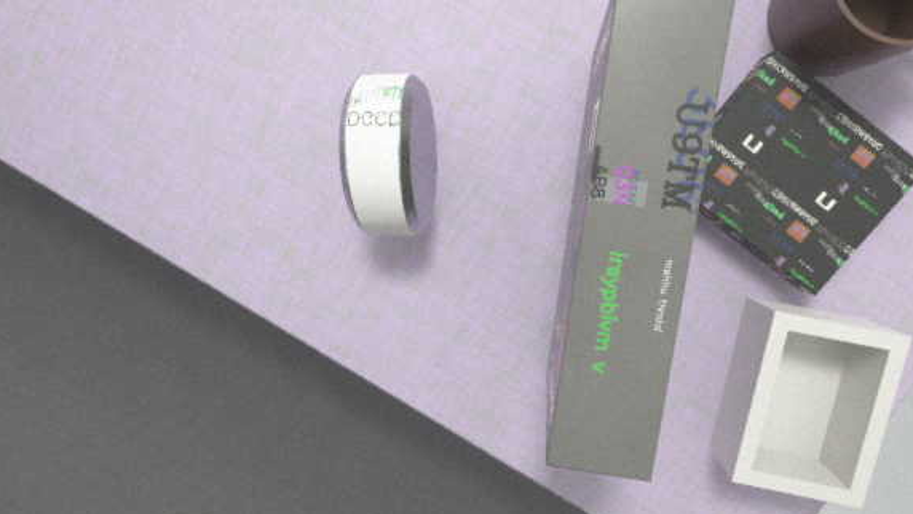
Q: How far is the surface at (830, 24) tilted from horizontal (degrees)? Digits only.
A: 90
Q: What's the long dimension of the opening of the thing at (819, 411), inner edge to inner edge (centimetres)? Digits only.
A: 7.9
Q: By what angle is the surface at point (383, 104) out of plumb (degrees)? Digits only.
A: 57
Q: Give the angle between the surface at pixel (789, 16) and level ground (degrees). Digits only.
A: 89
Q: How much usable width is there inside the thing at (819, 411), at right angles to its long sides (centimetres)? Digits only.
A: 5.3
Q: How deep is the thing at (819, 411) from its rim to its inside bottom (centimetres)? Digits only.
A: 4.2
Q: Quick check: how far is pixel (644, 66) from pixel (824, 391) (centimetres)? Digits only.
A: 24.9
